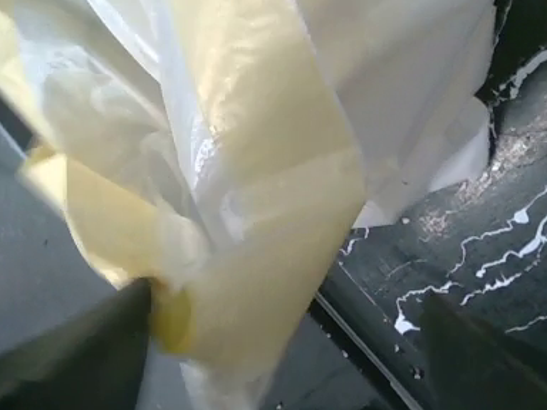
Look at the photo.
Input: remaining gripper advance to the trash bag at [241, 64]?
Output: Projected onto the approach axis, the distance from the fingertips to the trash bag comes to 0.015 meters.
Input: Which way, and how far, should the hand shift sideways to be centered on the trash bag?
Output: The lateral move that lines the hand up with the trash bag is 0.009 meters to the left.
